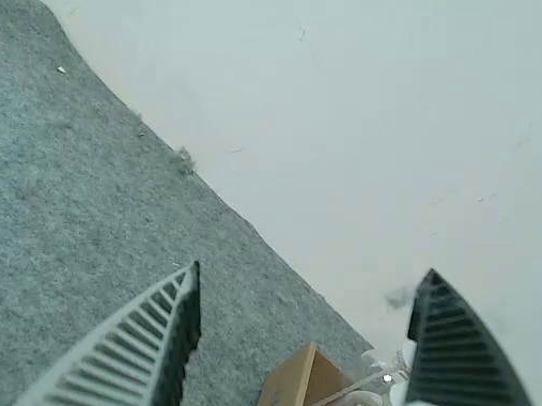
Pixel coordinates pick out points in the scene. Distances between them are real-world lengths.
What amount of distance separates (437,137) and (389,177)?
0.204 ft

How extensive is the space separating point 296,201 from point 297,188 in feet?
0.051

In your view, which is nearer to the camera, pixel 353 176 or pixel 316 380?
pixel 316 380

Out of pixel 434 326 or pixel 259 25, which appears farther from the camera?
pixel 259 25

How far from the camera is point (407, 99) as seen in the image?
48.1 cm

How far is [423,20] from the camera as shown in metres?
0.457

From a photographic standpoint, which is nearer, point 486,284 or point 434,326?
point 434,326

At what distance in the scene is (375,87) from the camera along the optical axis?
48.7cm

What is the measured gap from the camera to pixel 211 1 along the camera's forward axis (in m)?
0.517

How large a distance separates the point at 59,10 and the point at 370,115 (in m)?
0.390

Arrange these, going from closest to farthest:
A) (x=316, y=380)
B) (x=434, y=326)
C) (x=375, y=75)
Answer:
(x=434, y=326) → (x=316, y=380) → (x=375, y=75)

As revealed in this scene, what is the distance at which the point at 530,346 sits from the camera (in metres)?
0.530

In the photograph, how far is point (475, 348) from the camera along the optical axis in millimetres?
93

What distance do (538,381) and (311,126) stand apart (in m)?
0.375

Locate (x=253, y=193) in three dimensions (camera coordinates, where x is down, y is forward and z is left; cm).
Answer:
(-1.1, 57.0, 2.0)

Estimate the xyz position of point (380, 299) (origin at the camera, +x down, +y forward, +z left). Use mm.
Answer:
(111, 560, -125)

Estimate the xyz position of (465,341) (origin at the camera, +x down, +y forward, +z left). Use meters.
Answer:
(0.027, 0.095, -0.038)

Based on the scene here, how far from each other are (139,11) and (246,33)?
0.435 ft

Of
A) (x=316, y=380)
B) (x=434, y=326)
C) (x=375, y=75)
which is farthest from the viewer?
(x=375, y=75)

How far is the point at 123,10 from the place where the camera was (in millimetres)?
553

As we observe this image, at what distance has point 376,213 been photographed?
527mm

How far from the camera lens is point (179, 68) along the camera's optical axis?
550mm
